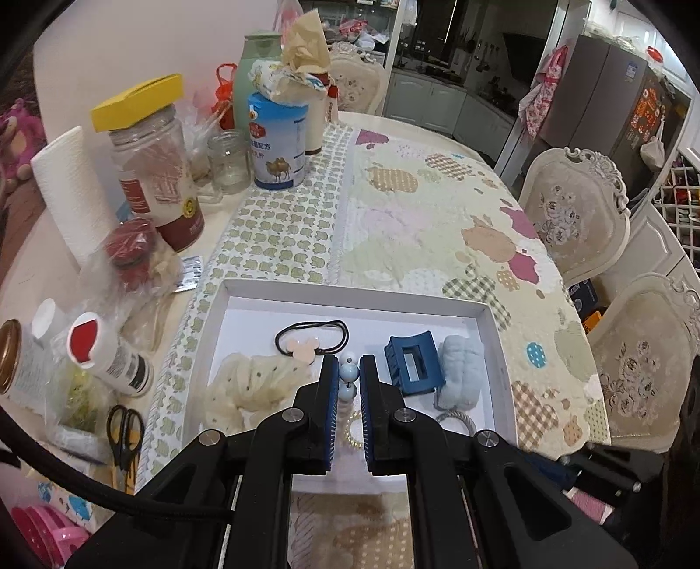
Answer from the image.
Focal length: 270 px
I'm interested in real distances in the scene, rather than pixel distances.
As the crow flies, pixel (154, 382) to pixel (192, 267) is 6.6 inches.
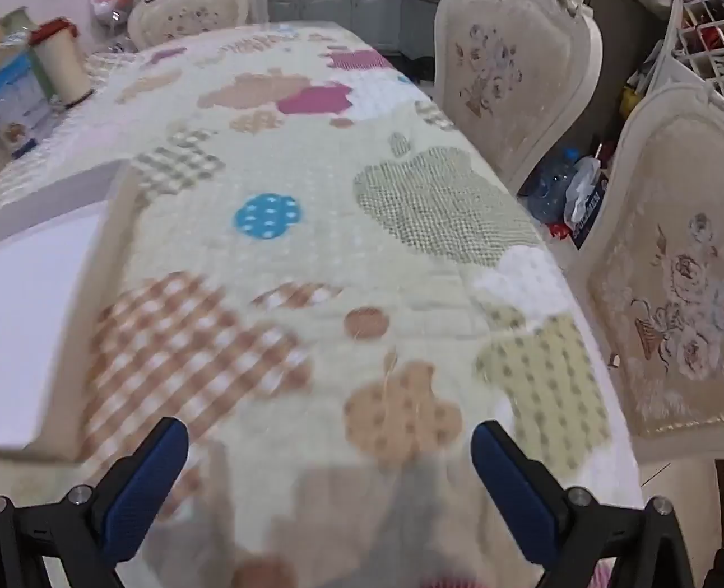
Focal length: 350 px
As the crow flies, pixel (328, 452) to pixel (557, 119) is 24.1 inches.
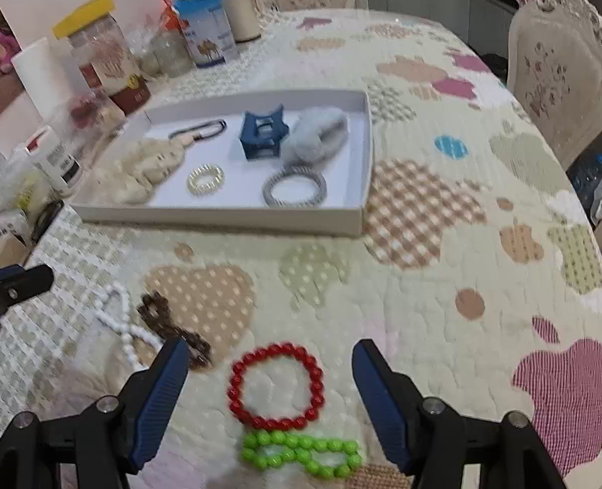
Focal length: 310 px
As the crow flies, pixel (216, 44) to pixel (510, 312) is 25.9 inches.
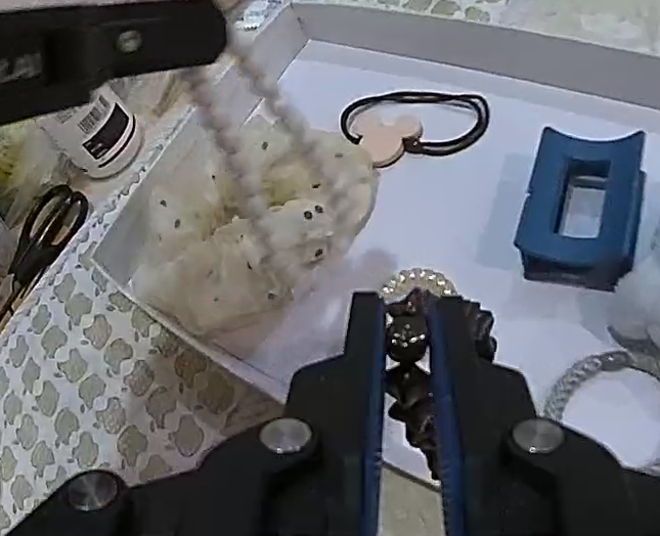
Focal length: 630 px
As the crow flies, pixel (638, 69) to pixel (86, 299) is 13.0 inches.
